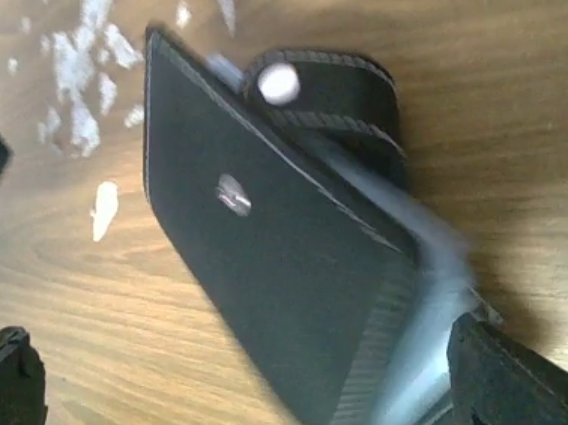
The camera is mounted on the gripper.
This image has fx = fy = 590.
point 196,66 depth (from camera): 143 mm.
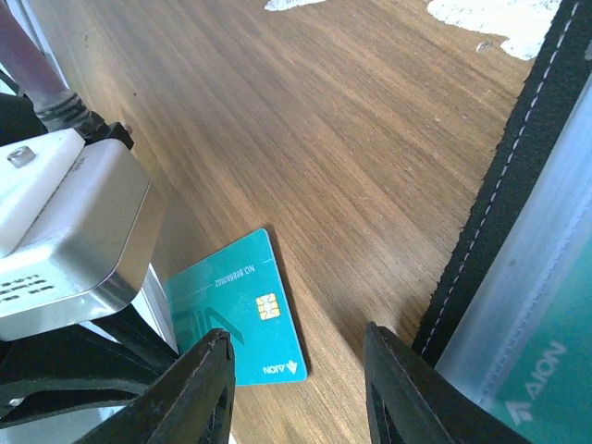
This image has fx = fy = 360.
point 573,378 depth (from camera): 64 mm.
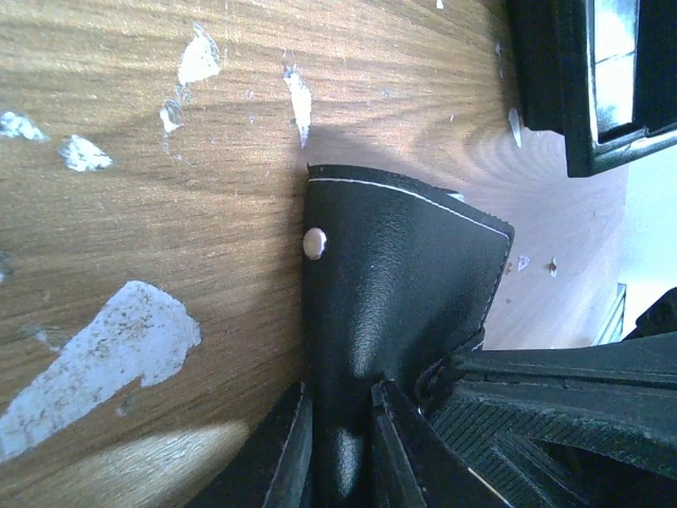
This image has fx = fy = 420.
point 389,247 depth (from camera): 85 mm.
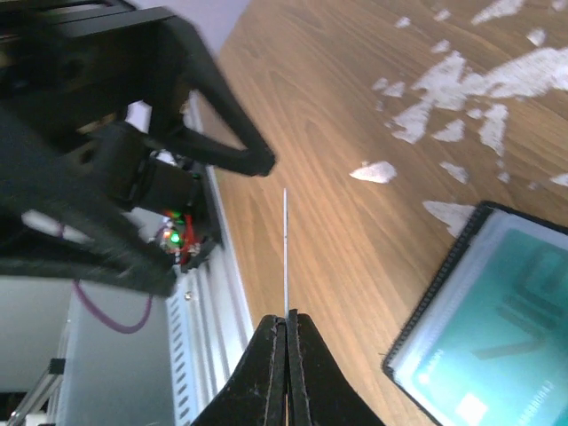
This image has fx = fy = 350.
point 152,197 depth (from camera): 387 mm.
